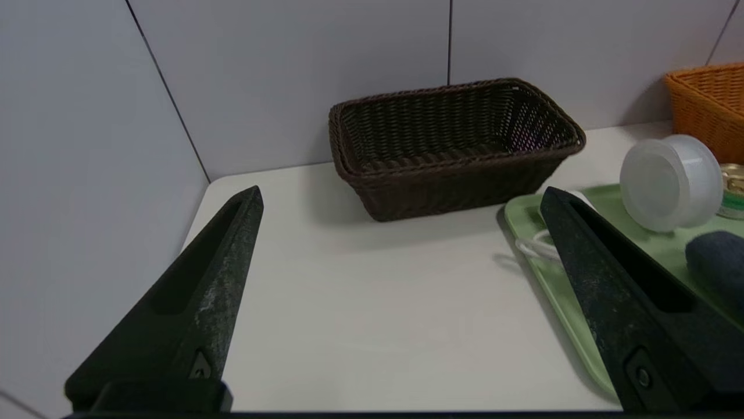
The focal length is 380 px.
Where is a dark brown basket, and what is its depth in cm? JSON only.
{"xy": [445, 149], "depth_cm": 59.0}
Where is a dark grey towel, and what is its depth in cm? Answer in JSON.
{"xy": [714, 251], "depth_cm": 35.2}
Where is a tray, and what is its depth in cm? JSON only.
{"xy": [662, 245], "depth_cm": 41.1}
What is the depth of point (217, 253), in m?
0.088
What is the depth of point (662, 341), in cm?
6.8
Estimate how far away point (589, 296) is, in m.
0.094
